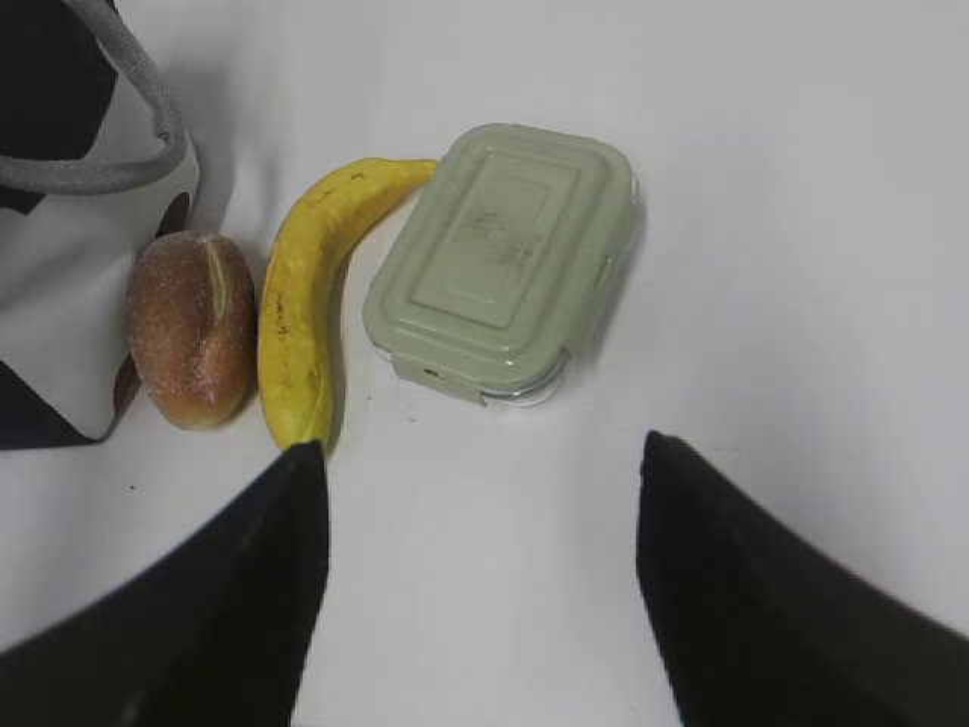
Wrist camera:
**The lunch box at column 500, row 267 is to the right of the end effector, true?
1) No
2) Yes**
2) Yes

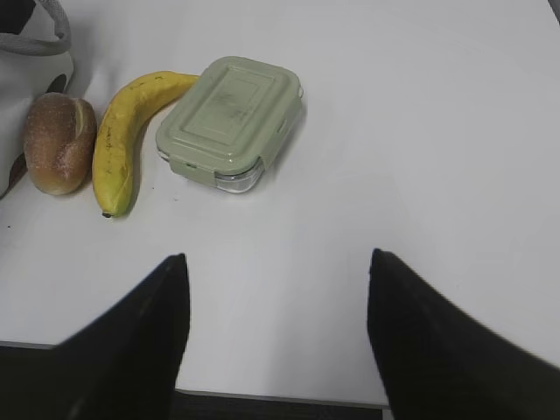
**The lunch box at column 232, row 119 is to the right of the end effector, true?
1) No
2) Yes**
1) No

